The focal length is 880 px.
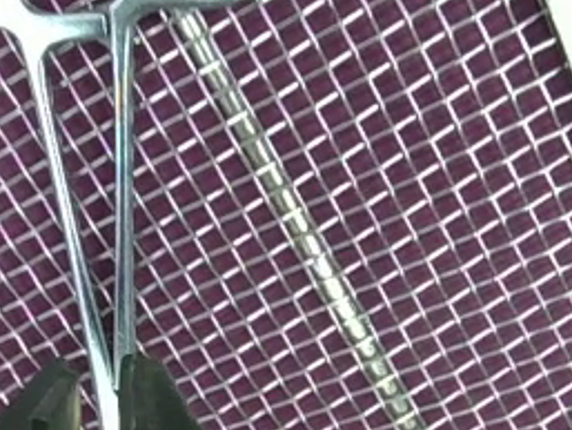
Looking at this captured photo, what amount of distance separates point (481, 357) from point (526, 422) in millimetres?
18

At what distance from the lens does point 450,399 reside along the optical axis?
17.8 centimetres

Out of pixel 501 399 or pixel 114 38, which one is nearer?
pixel 114 38

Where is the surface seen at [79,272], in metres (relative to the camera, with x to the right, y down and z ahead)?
(-0.039, 0.011, 0.159)

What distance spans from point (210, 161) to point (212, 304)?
0.03 metres

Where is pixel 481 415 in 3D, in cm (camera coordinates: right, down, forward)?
(3.8, 4.0, 18.0)

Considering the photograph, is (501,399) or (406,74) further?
(501,399)

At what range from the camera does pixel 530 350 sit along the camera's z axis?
0.18 m

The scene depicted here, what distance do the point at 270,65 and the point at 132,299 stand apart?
5.0 centimetres

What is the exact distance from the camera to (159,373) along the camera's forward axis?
0.424ft

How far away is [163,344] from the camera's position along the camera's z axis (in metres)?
0.17

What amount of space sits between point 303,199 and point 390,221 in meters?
0.02

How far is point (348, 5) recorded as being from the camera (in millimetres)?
153

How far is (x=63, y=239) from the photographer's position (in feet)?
0.53

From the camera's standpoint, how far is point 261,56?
15.4cm

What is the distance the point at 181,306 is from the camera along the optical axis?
166 mm

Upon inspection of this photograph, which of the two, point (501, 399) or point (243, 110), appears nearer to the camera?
point (243, 110)

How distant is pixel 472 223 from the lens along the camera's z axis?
167 mm

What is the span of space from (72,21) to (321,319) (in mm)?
72

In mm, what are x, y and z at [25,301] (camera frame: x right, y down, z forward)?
(-50, 17, 163)

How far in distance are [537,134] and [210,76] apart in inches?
2.31
